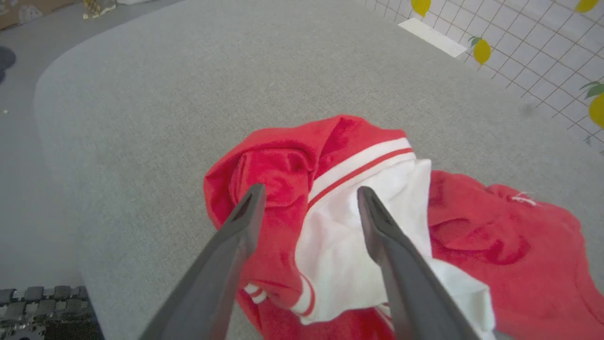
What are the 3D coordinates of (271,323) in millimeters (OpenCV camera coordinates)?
(-19, 97, 145)

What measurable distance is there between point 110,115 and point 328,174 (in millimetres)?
233

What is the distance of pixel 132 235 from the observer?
17.8cm

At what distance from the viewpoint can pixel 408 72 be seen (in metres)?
0.259

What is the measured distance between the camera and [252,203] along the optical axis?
0.089m

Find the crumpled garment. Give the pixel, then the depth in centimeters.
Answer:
[283,160], 13.4 centimeters

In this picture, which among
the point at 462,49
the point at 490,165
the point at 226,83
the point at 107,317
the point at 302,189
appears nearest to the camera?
the point at 302,189

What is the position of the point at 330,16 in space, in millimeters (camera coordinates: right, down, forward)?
(40, -209, 316)

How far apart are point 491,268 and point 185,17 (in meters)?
0.432

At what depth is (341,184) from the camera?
14.3 cm

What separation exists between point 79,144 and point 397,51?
359 millimetres

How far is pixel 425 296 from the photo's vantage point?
2.32 inches

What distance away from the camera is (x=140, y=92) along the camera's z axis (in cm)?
24.1

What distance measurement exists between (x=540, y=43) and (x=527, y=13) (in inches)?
3.12

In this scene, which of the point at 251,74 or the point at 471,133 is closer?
the point at 471,133

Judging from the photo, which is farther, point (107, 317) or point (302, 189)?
point (107, 317)

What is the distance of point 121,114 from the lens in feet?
0.750

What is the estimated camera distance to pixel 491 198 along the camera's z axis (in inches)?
6.67
